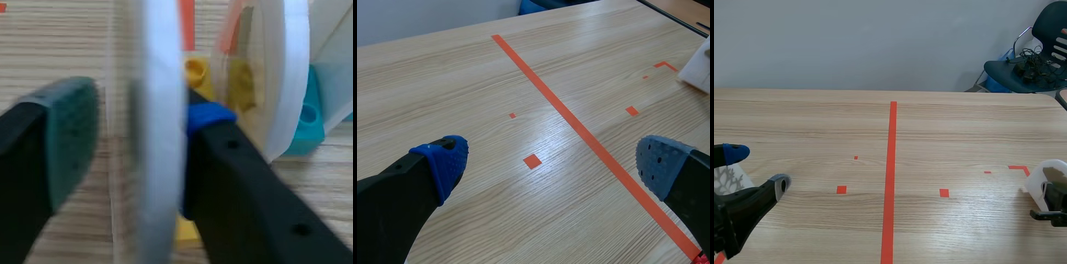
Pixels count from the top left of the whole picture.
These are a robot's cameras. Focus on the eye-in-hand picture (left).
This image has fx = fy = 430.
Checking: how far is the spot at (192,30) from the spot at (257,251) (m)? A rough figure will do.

Close to 0.14 m.

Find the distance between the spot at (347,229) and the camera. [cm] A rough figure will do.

That's 17 cm.

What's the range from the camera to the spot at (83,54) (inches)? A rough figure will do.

The spot at (83,54) sits about 7 in away.

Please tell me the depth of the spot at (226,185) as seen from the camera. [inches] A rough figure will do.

I'd say 3 in.

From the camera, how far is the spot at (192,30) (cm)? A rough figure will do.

About 20 cm.

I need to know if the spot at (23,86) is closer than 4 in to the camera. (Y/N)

N

